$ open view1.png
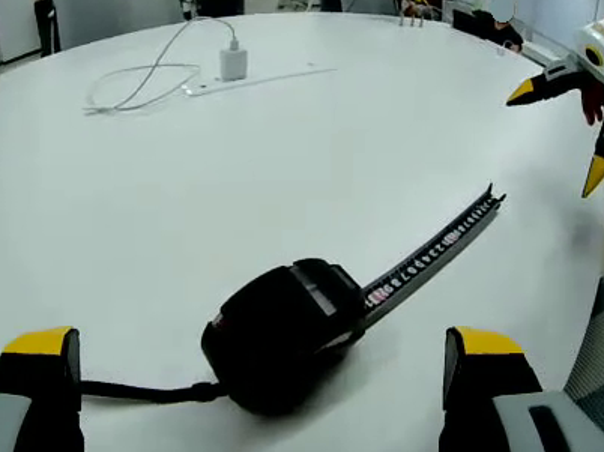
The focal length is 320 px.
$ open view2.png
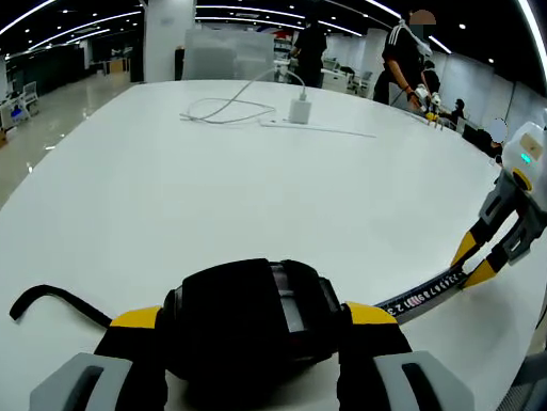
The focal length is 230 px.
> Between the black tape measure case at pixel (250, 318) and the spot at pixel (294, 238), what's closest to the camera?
the black tape measure case at pixel (250, 318)
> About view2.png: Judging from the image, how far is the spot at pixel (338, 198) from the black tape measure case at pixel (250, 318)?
0.237 m
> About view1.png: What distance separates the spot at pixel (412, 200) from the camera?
0.319 m
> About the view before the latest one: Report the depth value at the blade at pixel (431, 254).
0.255 m
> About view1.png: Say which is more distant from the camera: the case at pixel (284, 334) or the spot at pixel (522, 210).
the spot at pixel (522, 210)
